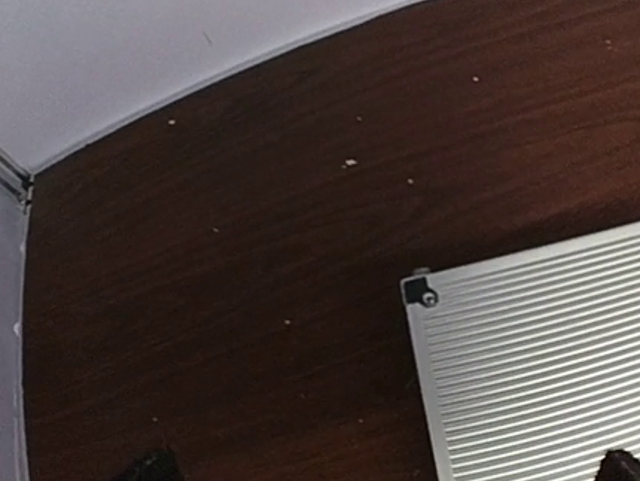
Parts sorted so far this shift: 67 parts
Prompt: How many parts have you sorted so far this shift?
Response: 67 parts

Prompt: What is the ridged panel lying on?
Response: The ridged panel is on the dark brown wood-grain surface.

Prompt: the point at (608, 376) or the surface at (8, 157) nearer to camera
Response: the point at (608, 376)

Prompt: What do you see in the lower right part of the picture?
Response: It is a flat, pale panel with many parallel ridges and a plain border.

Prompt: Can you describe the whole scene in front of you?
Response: I see a dark brown wood-grain surface scattered with small pale specks, bordered by pale grey panels at the top and left. A ridged, light-coloured panel with a dark corner piece rests at the lower right. Small dark shapes poke in at the bottom edge.

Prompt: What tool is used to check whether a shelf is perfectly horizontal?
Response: A spirit level

